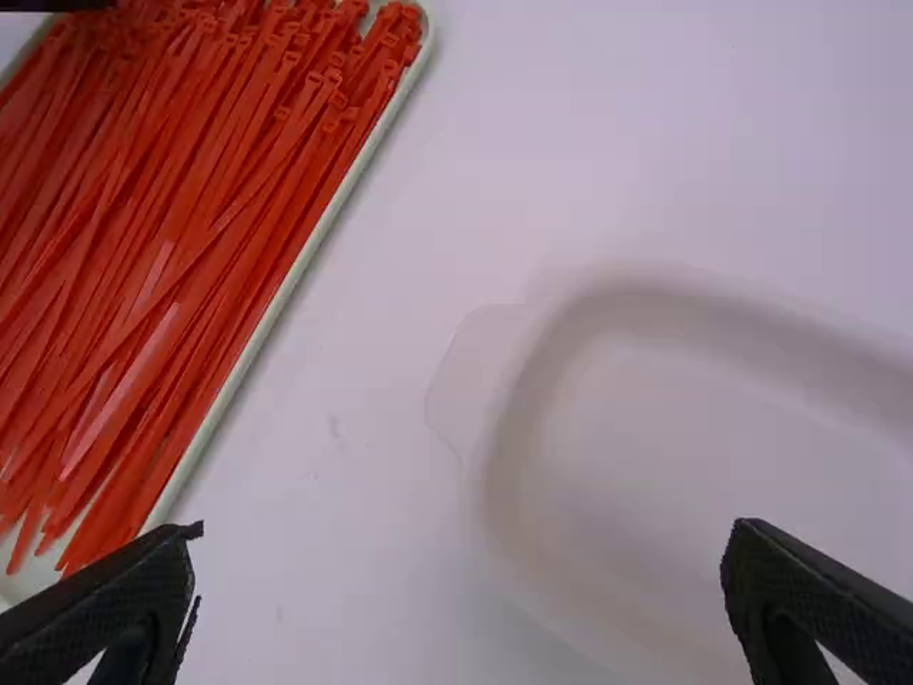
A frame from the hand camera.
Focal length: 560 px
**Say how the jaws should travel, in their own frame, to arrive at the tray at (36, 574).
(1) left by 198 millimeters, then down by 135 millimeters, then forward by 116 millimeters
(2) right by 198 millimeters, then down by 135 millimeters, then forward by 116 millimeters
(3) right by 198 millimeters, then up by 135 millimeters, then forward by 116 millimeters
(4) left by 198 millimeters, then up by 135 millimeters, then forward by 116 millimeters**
(1)

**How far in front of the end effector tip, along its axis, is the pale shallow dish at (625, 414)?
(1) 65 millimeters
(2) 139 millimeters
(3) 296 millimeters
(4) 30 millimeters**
(2)

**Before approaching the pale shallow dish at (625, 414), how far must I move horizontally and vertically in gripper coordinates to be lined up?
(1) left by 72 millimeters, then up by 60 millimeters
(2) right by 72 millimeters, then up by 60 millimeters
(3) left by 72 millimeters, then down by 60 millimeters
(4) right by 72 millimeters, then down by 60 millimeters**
(4)

